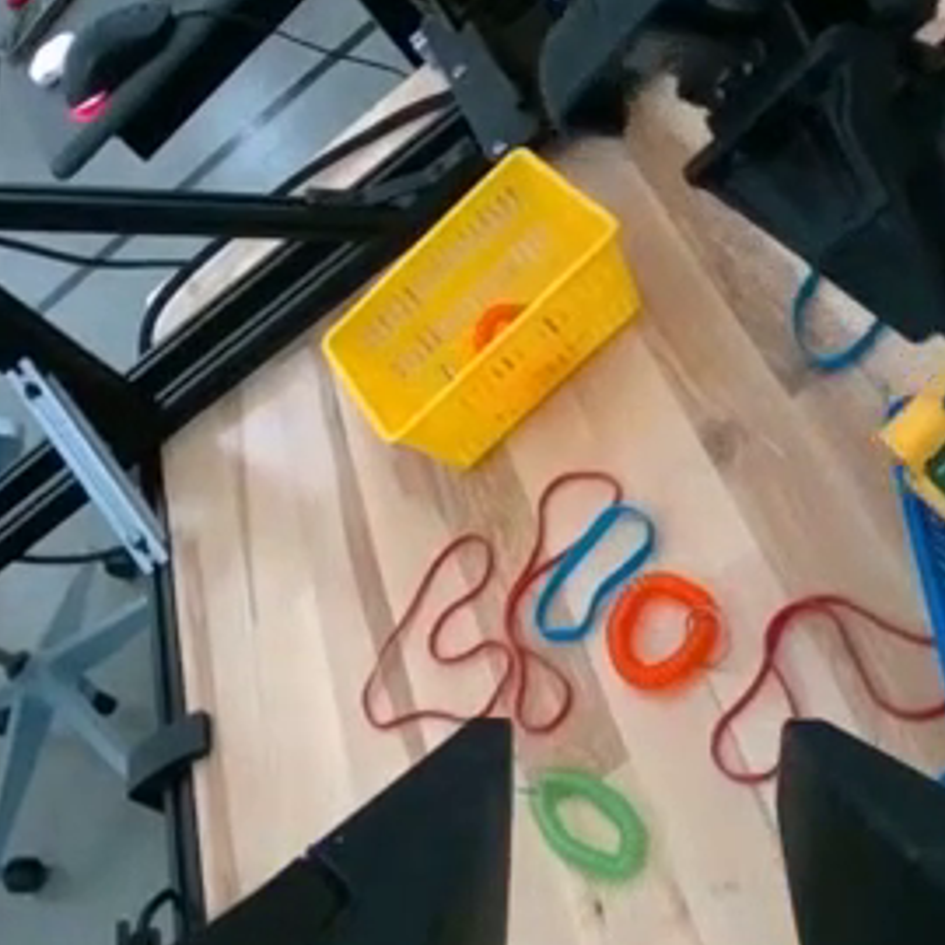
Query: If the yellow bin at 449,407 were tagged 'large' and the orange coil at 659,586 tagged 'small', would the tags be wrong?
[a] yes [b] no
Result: b
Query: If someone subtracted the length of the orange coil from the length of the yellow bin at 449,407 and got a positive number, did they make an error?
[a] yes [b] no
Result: b
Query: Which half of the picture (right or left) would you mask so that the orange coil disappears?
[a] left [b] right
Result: b
